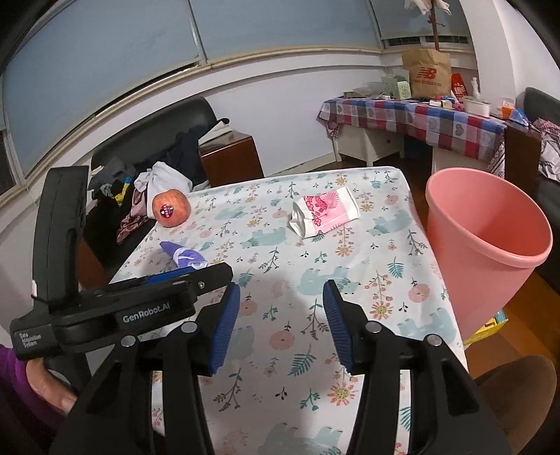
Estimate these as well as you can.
<question>Not the length, the width: how wide is the wrapper?</question>
<answer>5.3 centimetres</answer>
<question>Say the depth of the wrapper.</question>
<answer>27.9 centimetres</answer>
<question>Determine the distance from the mask seen at (184, 255) to the checked-cloth side table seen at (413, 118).</question>
<answer>114.9 centimetres</answer>
